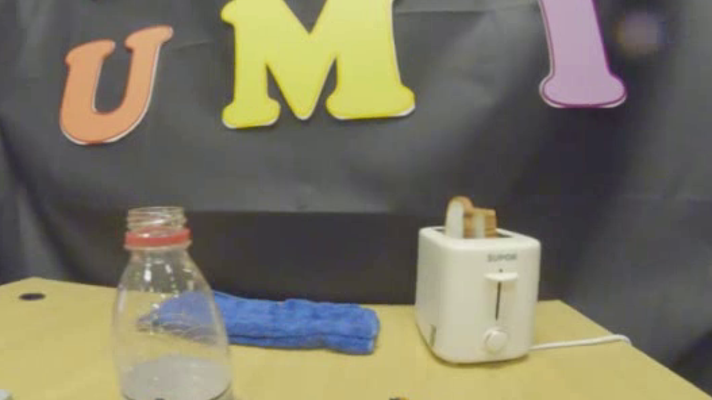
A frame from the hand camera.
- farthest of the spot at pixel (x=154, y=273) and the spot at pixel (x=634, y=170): The spot at pixel (x=634, y=170).
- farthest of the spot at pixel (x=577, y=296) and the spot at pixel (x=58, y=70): The spot at pixel (x=58, y=70).
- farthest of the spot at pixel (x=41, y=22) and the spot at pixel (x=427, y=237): The spot at pixel (x=41, y=22).
